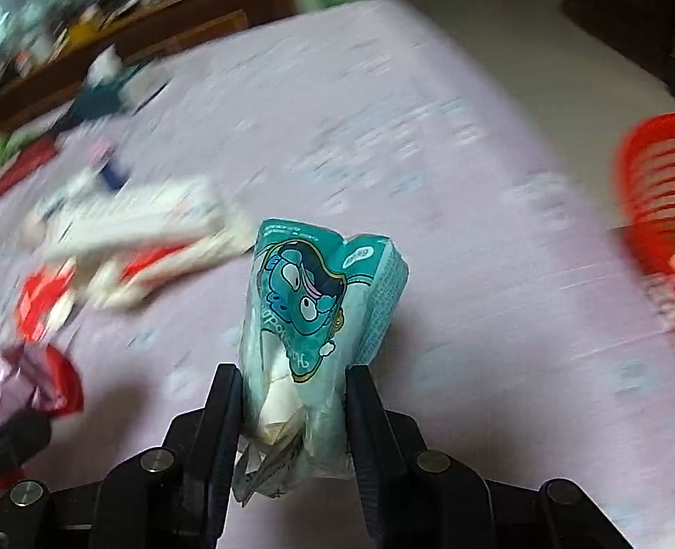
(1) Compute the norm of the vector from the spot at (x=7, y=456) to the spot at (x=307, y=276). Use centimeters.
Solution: ~13.7 cm
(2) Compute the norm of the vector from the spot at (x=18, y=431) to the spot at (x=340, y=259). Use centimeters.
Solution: ~14.2 cm
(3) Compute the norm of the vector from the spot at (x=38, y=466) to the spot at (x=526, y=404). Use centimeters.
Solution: ~26.8 cm
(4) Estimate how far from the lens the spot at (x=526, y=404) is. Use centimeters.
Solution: ~17.0 cm
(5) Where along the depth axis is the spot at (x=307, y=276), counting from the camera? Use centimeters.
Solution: ~12.7 cm
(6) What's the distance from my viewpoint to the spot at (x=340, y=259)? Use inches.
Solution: ~5.3 in
